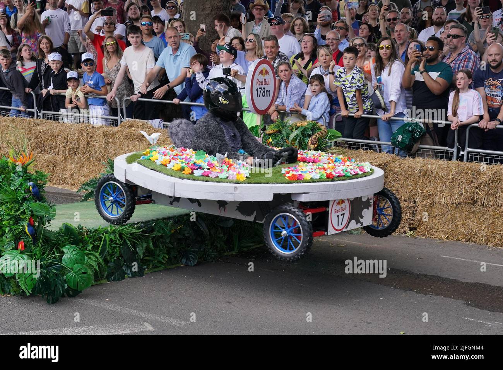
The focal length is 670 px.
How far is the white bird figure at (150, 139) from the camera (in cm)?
822.7
